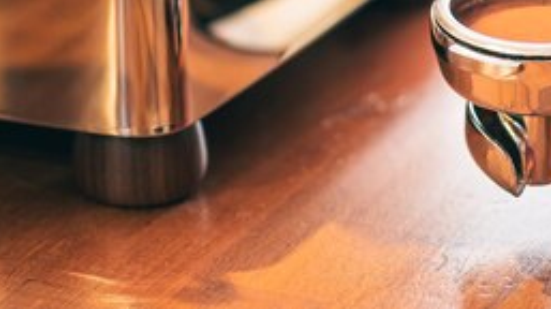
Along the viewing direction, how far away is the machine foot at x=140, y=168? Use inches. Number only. 47.2
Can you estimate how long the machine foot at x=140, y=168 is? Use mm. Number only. 50
